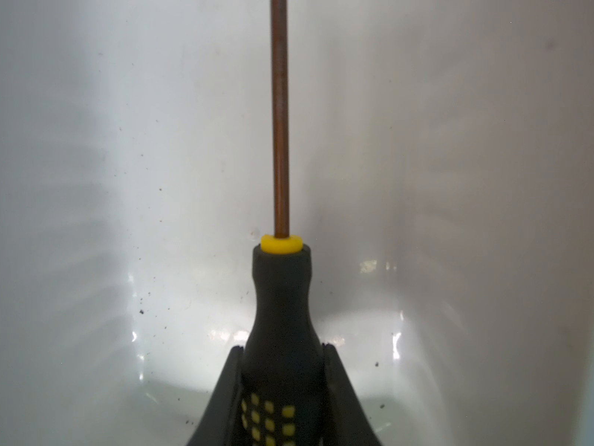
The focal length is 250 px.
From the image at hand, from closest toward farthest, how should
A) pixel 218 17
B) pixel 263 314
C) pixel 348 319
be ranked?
1. pixel 263 314
2. pixel 218 17
3. pixel 348 319

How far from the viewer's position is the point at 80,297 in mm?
106

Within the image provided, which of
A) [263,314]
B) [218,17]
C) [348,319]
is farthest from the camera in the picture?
[348,319]

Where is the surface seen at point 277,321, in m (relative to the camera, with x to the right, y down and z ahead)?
(-0.006, 0.028, 0.075)

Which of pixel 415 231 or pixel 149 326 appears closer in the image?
pixel 415 231

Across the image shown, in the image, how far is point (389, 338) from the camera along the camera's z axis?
11.9 centimetres

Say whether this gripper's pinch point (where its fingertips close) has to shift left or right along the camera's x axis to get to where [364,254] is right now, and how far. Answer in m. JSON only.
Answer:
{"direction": "right", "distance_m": 0.033}

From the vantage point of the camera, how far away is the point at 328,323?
12.0cm

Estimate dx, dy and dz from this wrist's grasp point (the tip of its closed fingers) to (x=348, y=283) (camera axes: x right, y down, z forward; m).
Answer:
(0.026, -0.023, 0.020)

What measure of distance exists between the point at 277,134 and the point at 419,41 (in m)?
0.066

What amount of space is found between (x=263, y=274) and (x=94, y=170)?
0.303 ft

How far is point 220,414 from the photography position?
0.209ft

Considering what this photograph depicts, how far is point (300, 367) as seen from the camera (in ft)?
0.244

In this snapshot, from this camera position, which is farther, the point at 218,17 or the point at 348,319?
the point at 348,319

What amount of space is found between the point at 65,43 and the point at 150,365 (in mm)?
143

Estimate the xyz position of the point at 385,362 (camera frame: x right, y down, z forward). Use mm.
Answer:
(42, 62, 121)

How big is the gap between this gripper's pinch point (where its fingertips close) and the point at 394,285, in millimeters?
55

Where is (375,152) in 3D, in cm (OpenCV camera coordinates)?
(3.2, -2.7, 10.3)

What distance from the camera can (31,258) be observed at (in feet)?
0.293

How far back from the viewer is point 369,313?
11.7 cm

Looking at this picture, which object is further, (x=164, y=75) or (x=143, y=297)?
(x=143, y=297)

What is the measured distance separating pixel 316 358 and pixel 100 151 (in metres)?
0.120

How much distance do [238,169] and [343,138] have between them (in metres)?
0.047

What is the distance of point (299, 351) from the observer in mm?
75

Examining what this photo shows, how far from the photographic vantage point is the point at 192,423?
139 mm

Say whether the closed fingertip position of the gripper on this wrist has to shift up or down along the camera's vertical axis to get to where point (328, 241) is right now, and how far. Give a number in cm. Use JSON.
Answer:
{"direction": "up", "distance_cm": 4.1}

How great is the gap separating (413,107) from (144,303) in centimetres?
15.0
